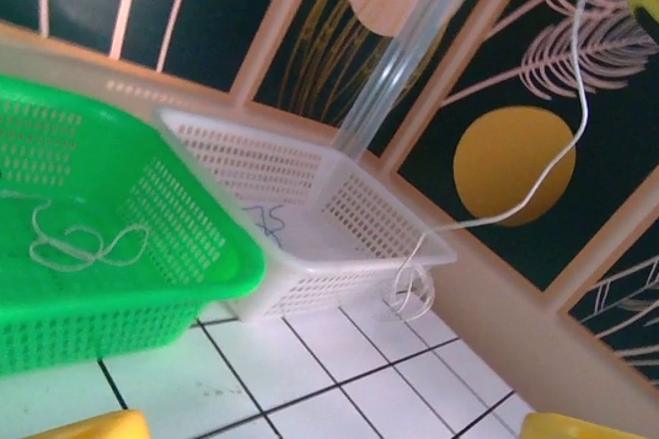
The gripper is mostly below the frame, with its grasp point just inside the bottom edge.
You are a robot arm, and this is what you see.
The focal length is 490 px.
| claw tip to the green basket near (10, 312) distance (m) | 0.191 |
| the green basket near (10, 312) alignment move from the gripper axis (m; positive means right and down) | [-0.145, 0.046] |
